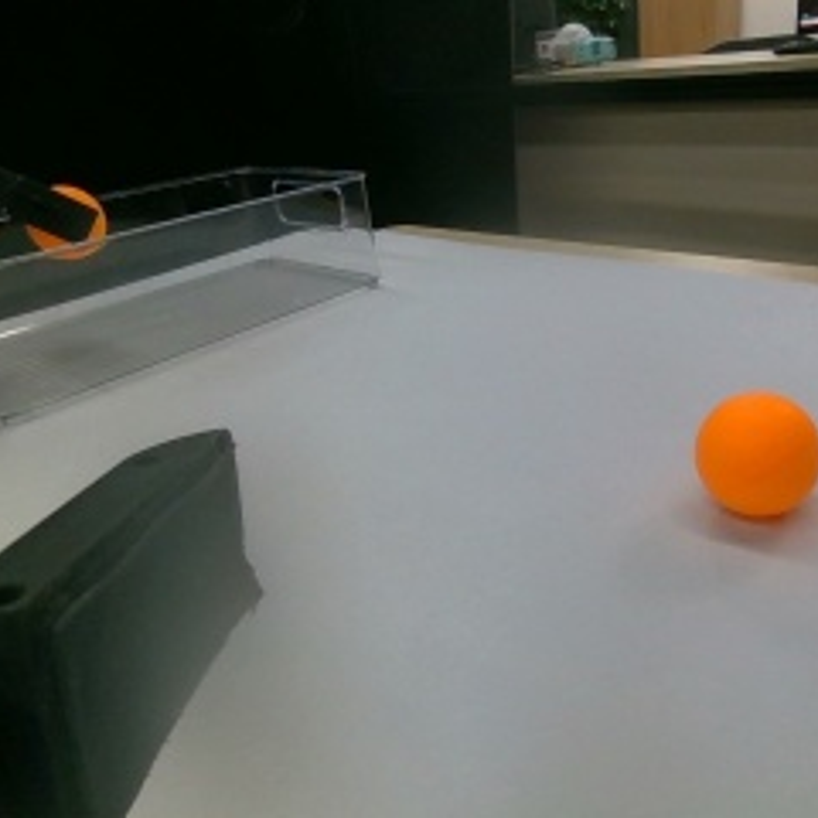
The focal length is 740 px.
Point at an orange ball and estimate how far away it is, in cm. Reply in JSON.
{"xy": [758, 437], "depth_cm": 22.3}
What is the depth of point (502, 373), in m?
0.368
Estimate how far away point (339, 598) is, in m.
0.227
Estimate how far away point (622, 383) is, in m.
0.344
